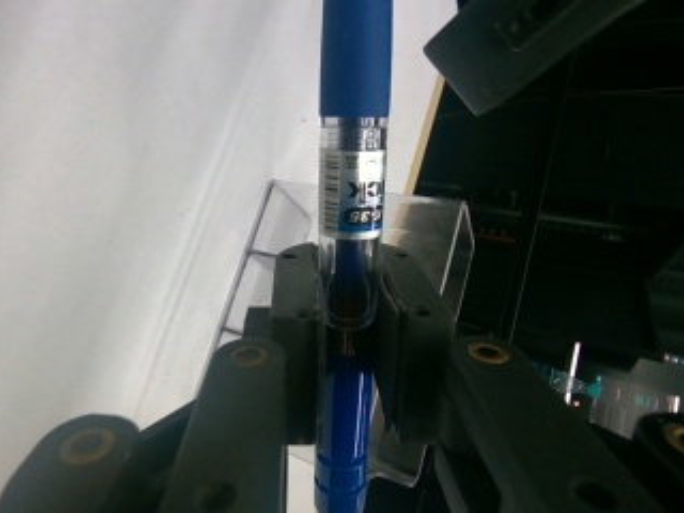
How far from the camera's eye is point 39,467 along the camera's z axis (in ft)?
0.162

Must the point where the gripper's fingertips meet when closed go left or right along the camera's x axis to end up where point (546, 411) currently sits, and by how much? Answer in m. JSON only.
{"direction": "right", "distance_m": 0.026}

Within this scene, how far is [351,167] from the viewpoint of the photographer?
0.268 feet

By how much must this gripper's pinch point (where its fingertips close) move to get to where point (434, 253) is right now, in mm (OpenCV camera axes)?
(39, -10, 84)

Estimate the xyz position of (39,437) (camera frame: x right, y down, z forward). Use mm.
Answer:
(-100, 60, 144)

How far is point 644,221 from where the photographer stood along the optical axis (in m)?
2.219

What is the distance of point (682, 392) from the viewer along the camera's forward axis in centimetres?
159.7

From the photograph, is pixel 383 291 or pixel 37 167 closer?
pixel 383 291

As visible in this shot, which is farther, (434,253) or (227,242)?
(227,242)

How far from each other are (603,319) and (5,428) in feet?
6.760

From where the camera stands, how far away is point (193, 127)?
0.184 m

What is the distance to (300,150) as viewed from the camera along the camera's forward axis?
26.6 centimetres

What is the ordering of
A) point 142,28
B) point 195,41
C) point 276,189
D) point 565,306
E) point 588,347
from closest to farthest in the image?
1. point 142,28
2. point 195,41
3. point 276,189
4. point 588,347
5. point 565,306

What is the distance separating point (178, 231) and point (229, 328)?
60 mm

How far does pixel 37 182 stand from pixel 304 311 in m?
0.103

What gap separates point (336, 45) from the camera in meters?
0.078

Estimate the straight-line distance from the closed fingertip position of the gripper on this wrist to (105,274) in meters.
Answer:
0.094

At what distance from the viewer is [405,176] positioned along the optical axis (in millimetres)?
451

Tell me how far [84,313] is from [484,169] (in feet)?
5.445

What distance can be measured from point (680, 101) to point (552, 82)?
48.4 centimetres

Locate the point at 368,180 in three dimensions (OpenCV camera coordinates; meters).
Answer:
(0.004, -0.013, 0.083)

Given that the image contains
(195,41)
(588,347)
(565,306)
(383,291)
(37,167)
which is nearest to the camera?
(383,291)

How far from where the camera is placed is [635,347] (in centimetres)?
171.6

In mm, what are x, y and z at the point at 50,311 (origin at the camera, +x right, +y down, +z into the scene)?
(-93, 17, 140)

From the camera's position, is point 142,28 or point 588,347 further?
point 588,347

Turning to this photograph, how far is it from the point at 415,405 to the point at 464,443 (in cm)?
1.1

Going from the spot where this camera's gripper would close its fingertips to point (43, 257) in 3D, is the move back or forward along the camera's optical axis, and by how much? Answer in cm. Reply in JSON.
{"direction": "forward", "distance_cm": 2.2}
